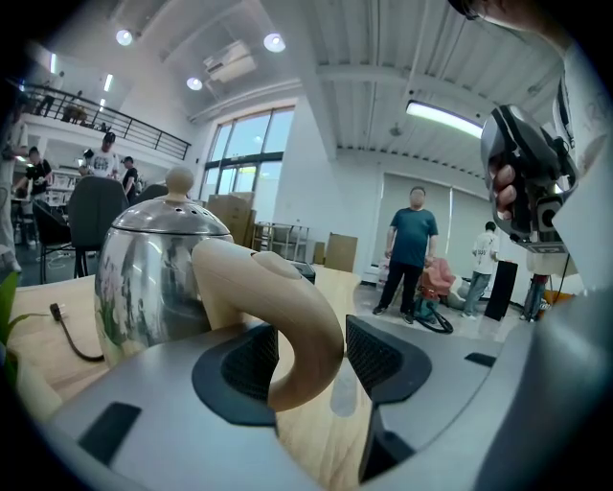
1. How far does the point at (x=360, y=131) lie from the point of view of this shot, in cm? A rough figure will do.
Maybe 220cm.
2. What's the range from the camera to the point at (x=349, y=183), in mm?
Roughly 3070mm.
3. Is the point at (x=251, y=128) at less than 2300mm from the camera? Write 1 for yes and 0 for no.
0
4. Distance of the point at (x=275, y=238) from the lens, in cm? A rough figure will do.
The depth is 286cm.
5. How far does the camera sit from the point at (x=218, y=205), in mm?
The point at (x=218, y=205) sits about 2108mm away.
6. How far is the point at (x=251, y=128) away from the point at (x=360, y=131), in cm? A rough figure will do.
That's roughly 357cm.
